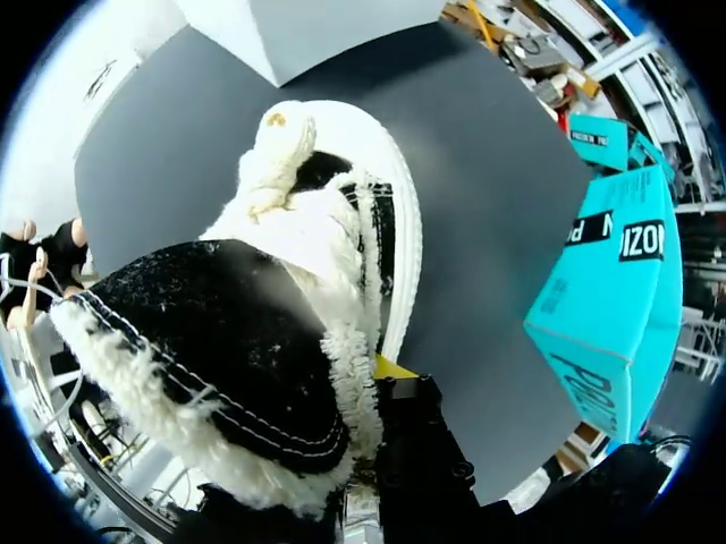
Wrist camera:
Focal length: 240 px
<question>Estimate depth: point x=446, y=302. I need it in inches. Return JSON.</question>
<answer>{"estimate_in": 9}</answer>
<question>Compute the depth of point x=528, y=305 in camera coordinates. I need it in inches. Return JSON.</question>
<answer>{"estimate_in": 9}</answer>
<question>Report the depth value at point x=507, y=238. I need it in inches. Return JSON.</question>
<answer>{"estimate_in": 9}</answer>
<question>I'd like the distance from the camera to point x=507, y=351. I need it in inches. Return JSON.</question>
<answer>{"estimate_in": 9}</answer>
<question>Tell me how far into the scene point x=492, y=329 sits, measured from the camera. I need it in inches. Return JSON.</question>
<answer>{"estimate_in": 9}</answer>
